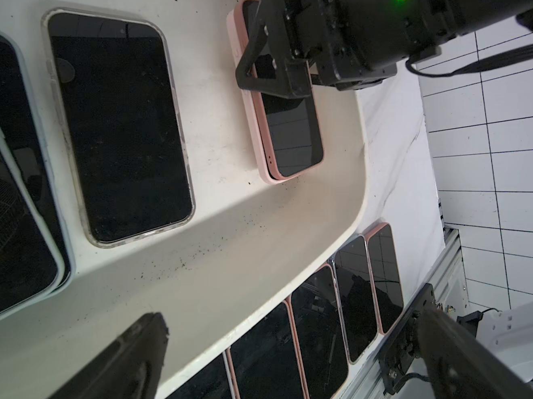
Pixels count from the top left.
[INFO] the storage box at pixel <220, 255> sideways correction: left by 0.057 m
[INFO] remaining stroke from the gripper tips to the storage box at pixel <220, 255>: 0.127 m
